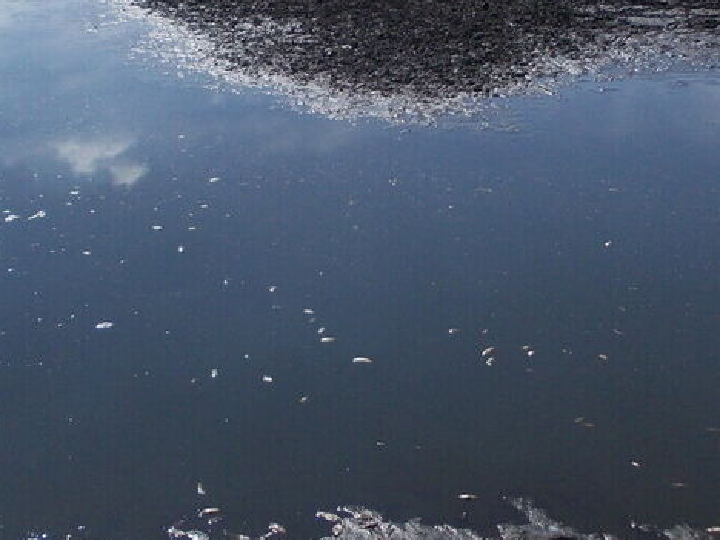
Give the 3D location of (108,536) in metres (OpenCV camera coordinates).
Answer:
(-0.80, 0.84, 3.81)

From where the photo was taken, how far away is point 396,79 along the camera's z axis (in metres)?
8.39

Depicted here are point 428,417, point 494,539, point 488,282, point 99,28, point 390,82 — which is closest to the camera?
point 494,539

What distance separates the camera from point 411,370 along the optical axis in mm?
4804

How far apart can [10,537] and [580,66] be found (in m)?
6.12

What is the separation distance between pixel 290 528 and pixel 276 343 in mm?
1251

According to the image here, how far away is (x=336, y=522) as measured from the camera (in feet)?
12.8

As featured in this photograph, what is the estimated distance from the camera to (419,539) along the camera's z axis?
379cm

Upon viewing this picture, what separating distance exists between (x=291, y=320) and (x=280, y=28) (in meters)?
5.03

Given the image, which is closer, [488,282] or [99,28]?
[488,282]

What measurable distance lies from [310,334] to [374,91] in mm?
3440

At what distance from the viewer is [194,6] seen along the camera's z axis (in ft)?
34.6

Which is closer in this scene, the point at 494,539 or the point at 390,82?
the point at 494,539

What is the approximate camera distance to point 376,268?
5667 millimetres

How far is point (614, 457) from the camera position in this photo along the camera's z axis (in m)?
4.26

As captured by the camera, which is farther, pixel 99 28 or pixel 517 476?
pixel 99 28

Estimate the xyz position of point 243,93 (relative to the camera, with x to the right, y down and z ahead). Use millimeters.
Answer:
(-813, -1237, 8222)

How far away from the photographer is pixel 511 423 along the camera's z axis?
4445 mm

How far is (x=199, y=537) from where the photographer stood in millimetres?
3820

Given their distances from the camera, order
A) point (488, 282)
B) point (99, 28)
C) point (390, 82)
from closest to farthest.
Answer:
point (488, 282) → point (390, 82) → point (99, 28)

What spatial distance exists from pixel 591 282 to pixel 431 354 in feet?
3.42

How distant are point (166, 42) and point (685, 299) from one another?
5.47 m

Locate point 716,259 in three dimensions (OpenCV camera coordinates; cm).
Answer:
(171, -6, 580)
